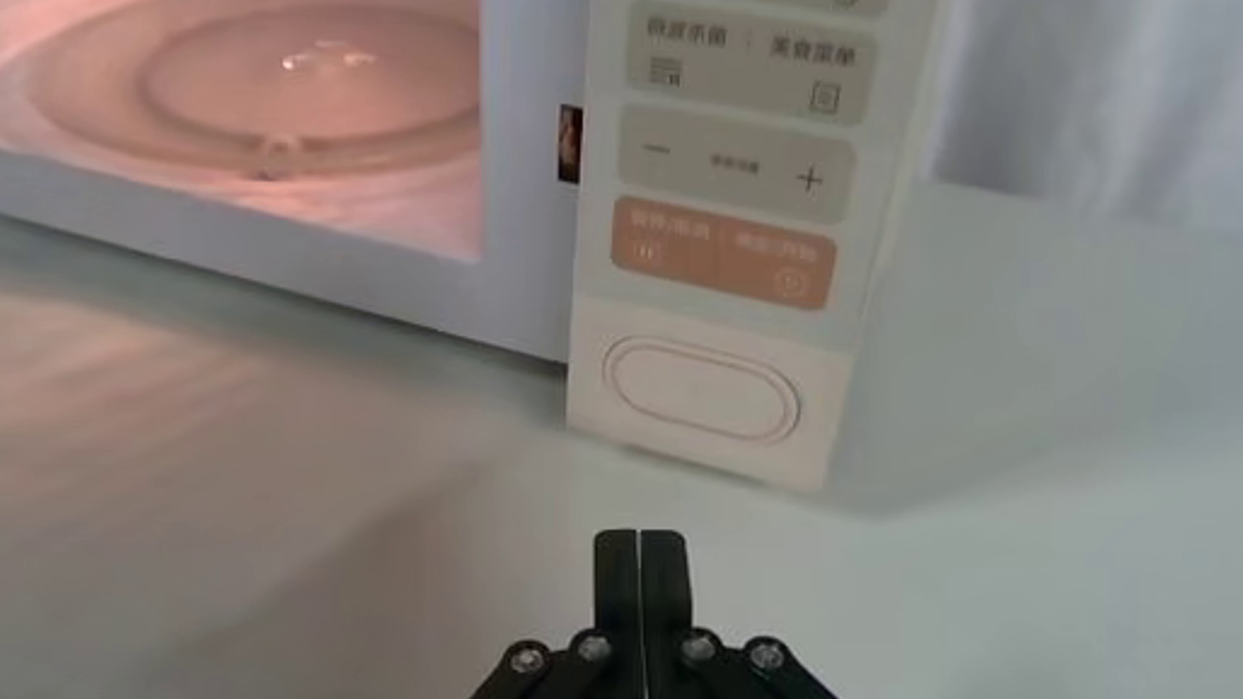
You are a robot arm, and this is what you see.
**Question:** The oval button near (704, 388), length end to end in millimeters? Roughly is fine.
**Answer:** 56 millimetres

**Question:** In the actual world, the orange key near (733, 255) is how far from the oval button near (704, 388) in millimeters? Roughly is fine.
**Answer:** 46 millimetres

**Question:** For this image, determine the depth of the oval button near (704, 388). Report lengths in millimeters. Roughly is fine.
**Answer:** 273 millimetres

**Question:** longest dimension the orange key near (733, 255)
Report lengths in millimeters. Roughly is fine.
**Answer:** 59 millimetres

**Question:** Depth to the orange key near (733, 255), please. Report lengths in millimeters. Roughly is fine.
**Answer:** 250 millimetres

